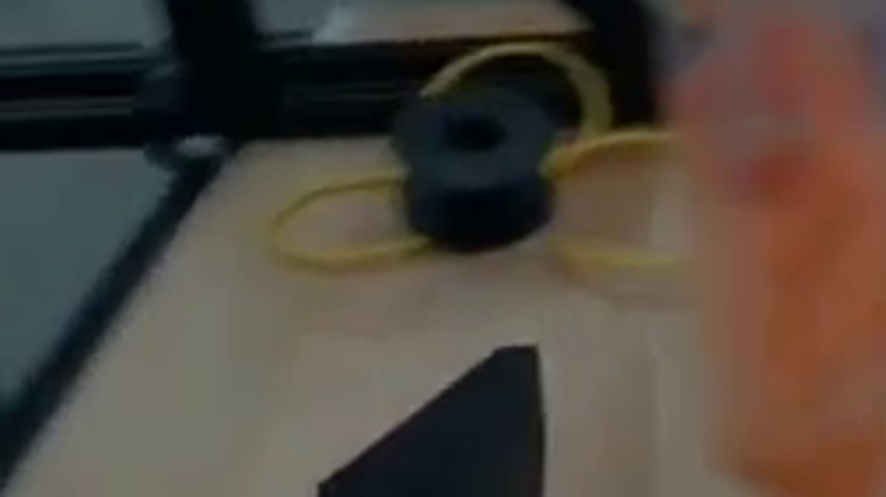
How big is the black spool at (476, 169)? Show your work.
Actual span ≈ 5.2 cm
Edge pixels: (407, 169), (541, 169)
Span in the image = 541 - 407 = 134 px
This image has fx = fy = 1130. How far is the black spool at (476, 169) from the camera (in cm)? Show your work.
Depth = focal length · actual span / span in the image = 1130 · 5.2 / 134 = 43.9 cm
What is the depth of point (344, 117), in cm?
55.7
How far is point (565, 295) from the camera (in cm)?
42.7
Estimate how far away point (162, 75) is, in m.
0.56
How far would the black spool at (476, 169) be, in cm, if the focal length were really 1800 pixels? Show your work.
Depth = focal length · actual span / span in the image = 1800 · 5.2 / 134 = 69.9 cm
